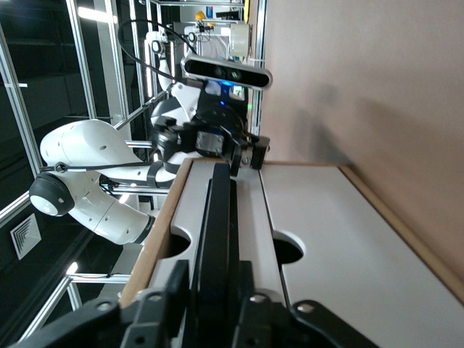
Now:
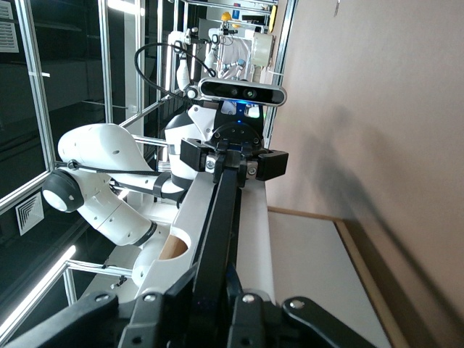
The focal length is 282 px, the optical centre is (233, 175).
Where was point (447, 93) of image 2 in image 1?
out of view
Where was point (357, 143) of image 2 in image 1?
[350, 87]
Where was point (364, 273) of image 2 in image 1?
[376, 207]
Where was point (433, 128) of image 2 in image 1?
[432, 32]
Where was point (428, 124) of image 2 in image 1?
[426, 30]
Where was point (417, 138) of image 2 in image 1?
[415, 51]
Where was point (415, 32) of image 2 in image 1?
out of view
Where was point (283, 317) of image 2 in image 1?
on the gripper
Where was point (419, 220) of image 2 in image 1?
[429, 131]
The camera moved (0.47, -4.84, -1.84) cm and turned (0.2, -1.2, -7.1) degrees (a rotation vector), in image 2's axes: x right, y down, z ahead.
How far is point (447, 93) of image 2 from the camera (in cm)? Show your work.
Same point in image 1: out of view, so can't triangulate
Depth by eye ≈ 21.0 cm
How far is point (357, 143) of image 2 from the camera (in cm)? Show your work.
Same point in image 1: (350, 87)
Lens distortion: small
Corrected for the turn = (350, 87) rotated by (-0.2, 1.2, 7.1) degrees = (367, 103)
Shift in y = 103 − 143 = -40 px
Pixels from centre = 103 − 175 = -72 px
Depth = (focal length × move down − pixels from centre × move ahead) / shift = (282 × (-4.84) − (-72) × (-1.84)) / (-40) = (-1364.88 − 132.48) / (-40) = -1497.36 / (-40) = 37.4 cm
